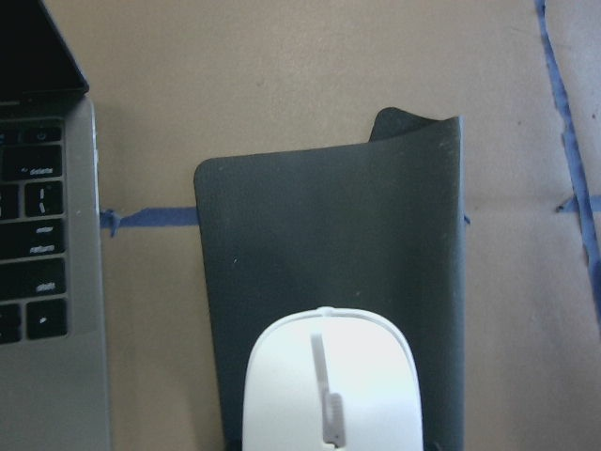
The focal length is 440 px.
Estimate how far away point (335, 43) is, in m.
0.264
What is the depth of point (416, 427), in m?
0.160
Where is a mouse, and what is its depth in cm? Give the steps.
Location: (332, 384)
Edge pixels: (245, 379), (417, 379)
Apparent span = 417 − 245 = 172 px
Actual span ≈ 6.5 cm
Distance from the camera = focal length × actual span / apparent span = 440 × 6.5 / 172 = 16.6 cm
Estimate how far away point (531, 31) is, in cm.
29.0
